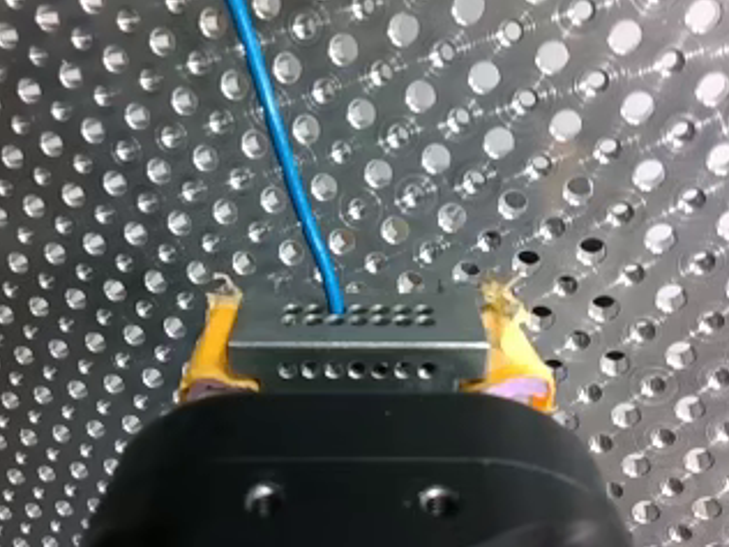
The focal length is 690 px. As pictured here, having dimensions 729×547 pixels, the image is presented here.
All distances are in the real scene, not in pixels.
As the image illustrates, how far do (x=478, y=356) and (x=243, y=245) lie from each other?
159 mm

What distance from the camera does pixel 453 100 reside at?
21.6 cm

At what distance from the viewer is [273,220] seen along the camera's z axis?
24.8 centimetres

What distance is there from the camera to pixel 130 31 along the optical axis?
239mm

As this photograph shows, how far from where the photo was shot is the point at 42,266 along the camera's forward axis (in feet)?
0.936

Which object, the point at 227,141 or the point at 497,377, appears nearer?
the point at 497,377

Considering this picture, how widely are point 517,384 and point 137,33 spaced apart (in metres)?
0.190

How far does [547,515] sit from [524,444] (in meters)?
0.011

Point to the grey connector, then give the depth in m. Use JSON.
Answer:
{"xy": [358, 347], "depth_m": 0.109}

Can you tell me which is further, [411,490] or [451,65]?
[451,65]

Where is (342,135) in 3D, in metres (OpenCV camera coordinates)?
(-0.007, -0.046, 0.230)

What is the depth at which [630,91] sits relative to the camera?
0.201 meters

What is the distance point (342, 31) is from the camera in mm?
218

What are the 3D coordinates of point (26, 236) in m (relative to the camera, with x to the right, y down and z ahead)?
(-0.139, -0.015, 0.286)

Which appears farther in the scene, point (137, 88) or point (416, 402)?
point (137, 88)

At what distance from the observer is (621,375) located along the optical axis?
0.760 ft

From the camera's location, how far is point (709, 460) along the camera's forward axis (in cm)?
23.5

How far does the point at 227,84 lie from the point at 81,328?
0.126 m

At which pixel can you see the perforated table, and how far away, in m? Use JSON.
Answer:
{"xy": [674, 167], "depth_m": 0.205}

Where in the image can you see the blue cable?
[277, 146]
